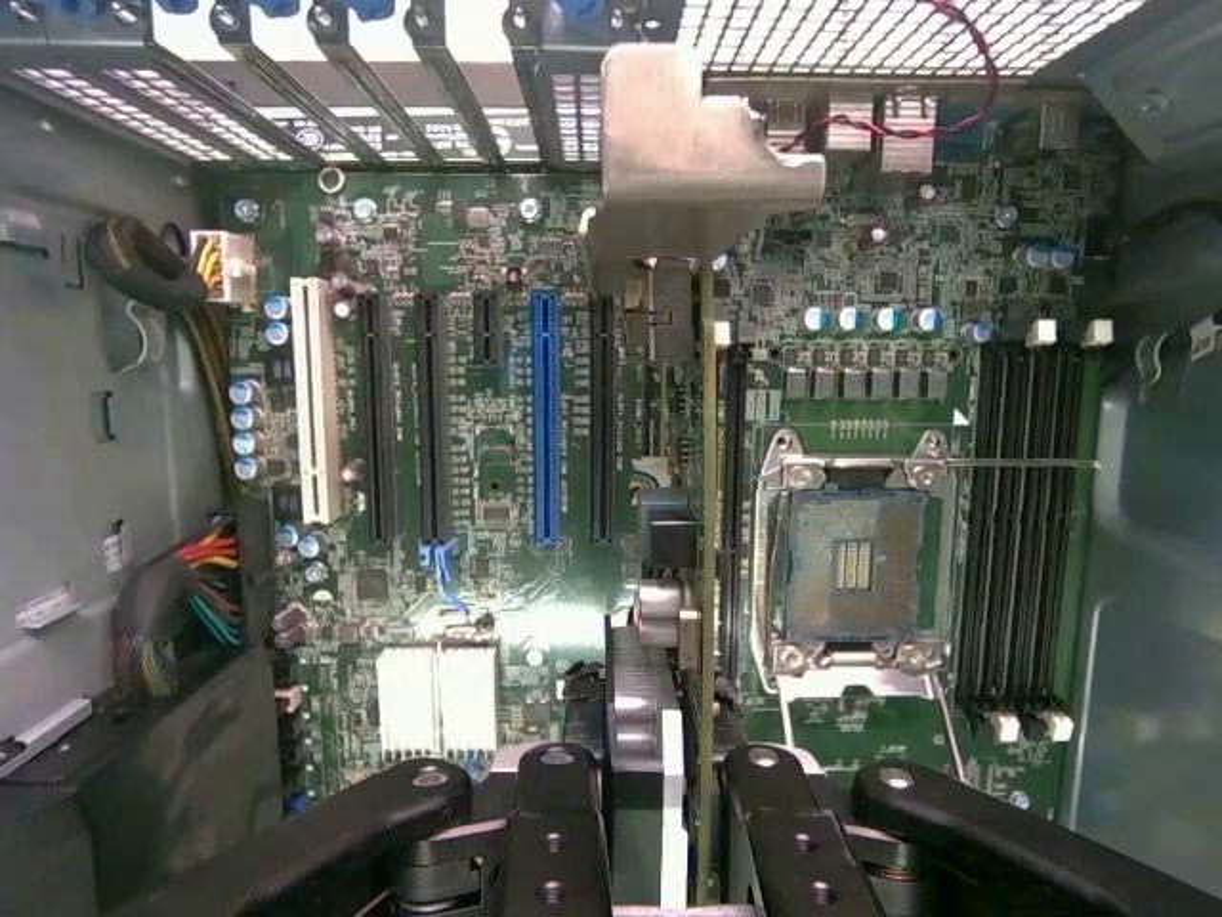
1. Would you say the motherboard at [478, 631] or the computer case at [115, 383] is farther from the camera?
I think the motherboard.
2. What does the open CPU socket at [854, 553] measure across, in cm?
Approximately 7.6 centimetres.
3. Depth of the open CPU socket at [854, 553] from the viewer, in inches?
The open CPU socket at [854, 553] sits about 11.2 inches away.
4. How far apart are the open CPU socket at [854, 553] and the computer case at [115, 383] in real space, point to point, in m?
roughly 0.254 metres
